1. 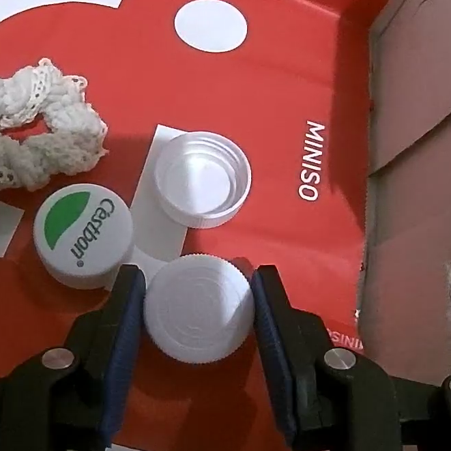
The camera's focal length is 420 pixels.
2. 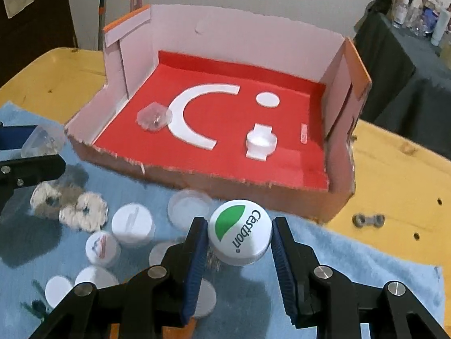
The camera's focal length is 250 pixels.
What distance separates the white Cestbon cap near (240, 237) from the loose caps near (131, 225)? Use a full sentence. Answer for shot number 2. Between the white Cestbon cap near (240, 237) and the loose caps near (131, 225), the distance is 11.1 cm.
